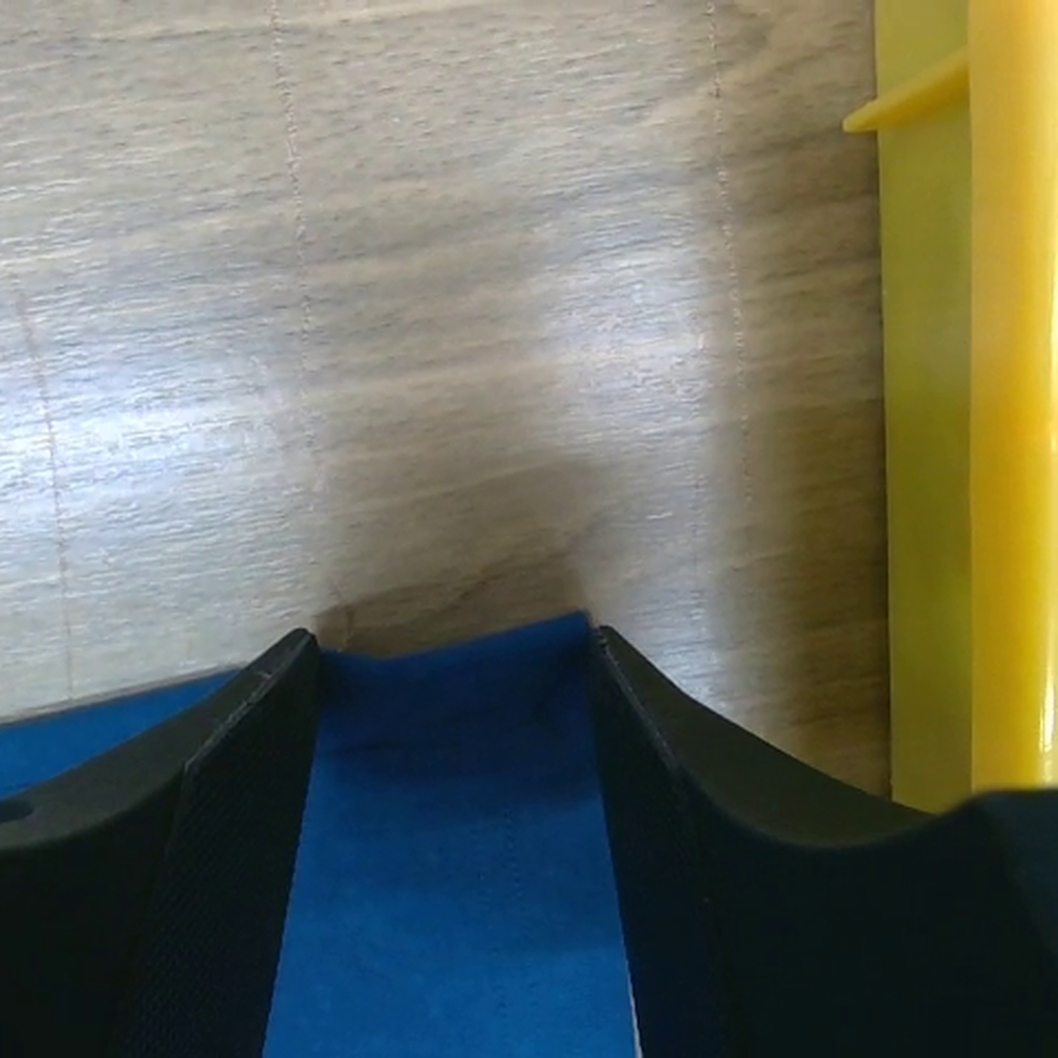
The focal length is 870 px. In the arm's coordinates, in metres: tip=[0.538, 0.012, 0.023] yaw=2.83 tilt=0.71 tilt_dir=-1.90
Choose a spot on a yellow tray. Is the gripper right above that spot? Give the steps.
Yellow tray: at (1015, 188)
Spot straight below the gripper: (449, 641)
Error right in the picture ≈ 0.058 m
Error up in the picture ≈ 0.063 m
Picture right, in the arm's axes = (cos(yaw), sin(yaw)) = (cos(2.83), sin(2.83)) = (-0.952, 0.307)
Picture up, in the arm's axes = (-sin(yaw), cos(yaw)) = (-0.307, -0.952)
Move = error right * picture right + error up * picture up = 0.058 * (-0.952, 0.307) + 0.063 * (-0.307, -0.952) = (-0.075, -0.042) m
New position = tip + move = (0.538, 0.012) + (-0.075, -0.042) = (0.463, -0.030) m
Length of the move = sqrt((-0.075)^2 + (-0.042)^2) = 0.086 m
Lined up (within 0.02 m)? 0.086 >= 0.02, so no
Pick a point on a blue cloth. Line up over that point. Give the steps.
Blue cloth: at (450, 920)
Spot straight below the gripper: (449, 641)
Error right in the picture ≈ -0.001 m
Error up in the picture ≈ -0.056 m
Picture right, in the arm's axes = (cos(yaw), sin(yaw)) = (cos(2.83), sin(2.83)) = (-0.952, 0.307)
Picture up, in the arm's axes = (-sin(yaw), cos(yaw)) = (-0.307, -0.952)
Move = error right * picture right + error up * picture up = -0.001 * (-0.952, 0.307) + (-0.056) * (-0.307, -0.952) = (0.018, 0.053) m
New position = tip + move = (0.538, 0.012) + (0.018, 0.053) = (0.556, 0.065) m
Length of the move = sqrt(0.018^2 + 0.053^2) = 0.056 m
Lined up to begin with (within 0.02 m)? 0.056 >= 0.02, so no
